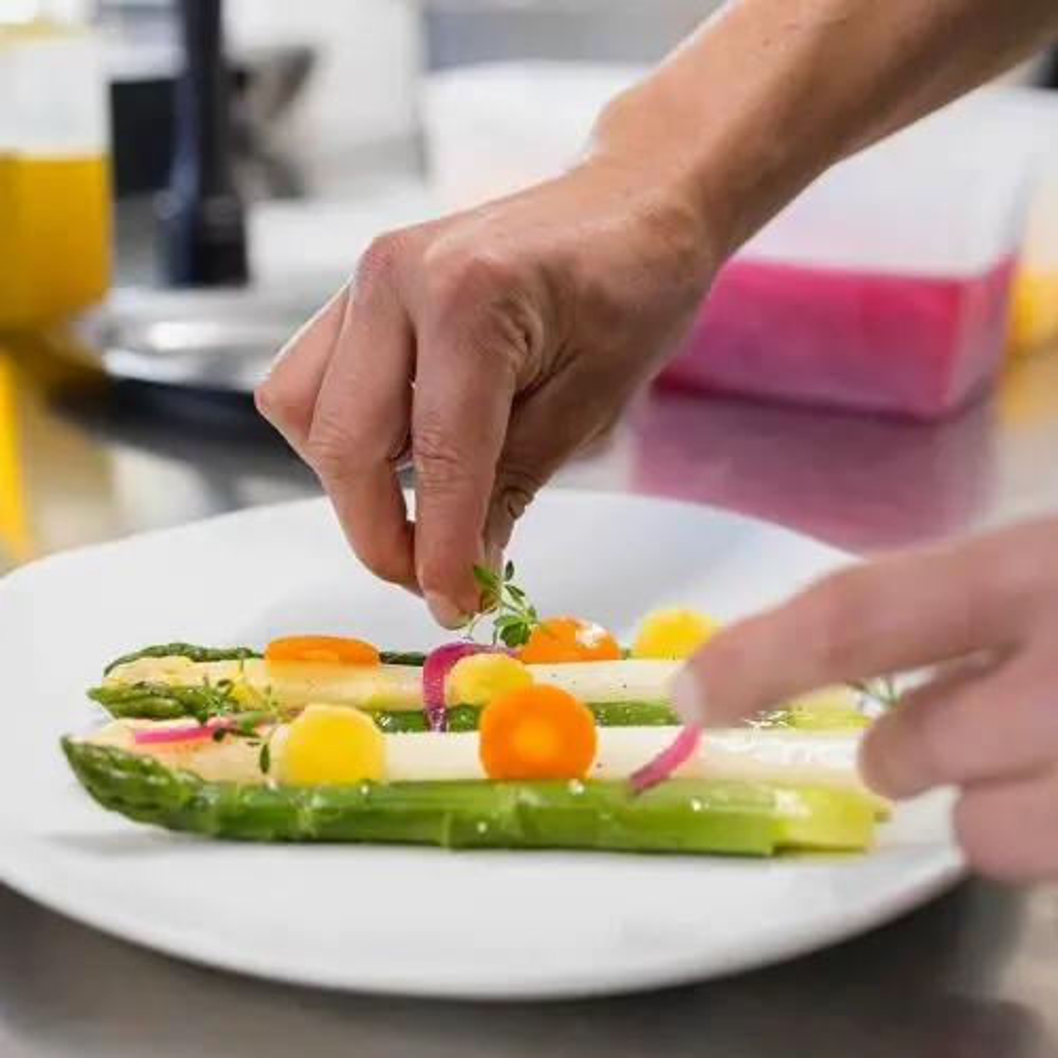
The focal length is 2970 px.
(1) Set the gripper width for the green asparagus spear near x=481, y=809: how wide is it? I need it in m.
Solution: 0.012 meters
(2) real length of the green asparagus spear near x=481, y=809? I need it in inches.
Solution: 6.0 inches
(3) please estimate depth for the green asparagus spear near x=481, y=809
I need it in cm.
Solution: 57.8 centimeters
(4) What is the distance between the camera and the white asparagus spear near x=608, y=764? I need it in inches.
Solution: 23.8 inches
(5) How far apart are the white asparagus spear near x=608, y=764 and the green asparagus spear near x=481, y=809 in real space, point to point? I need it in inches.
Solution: 1.5 inches
